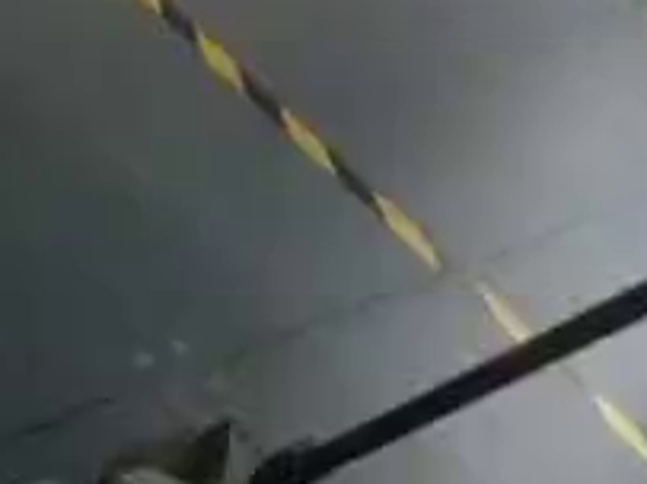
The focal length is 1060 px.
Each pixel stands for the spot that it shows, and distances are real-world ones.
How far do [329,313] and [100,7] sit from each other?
0.597 metres

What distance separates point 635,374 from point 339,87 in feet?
2.082

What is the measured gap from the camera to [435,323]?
1186 millimetres

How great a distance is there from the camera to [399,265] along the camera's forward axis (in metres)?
1.262

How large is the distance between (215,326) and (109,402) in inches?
6.69

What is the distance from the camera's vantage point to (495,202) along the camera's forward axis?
5.283ft

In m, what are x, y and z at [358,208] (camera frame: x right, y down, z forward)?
(0.047, -0.043, 1.332)

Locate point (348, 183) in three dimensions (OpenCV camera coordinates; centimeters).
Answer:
(3.6, -7.8, 139.1)

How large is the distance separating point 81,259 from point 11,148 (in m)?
0.162

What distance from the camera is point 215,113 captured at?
1.344 metres

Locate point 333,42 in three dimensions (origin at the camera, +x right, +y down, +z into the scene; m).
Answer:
(0.020, -0.342, 1.805)

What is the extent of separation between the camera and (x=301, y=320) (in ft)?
3.444

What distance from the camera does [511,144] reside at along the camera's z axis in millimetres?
1874

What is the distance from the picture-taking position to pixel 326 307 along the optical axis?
1.095m

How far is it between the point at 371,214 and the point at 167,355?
49.9 cm

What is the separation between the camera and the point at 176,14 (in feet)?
5.031

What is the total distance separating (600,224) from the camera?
1788 millimetres
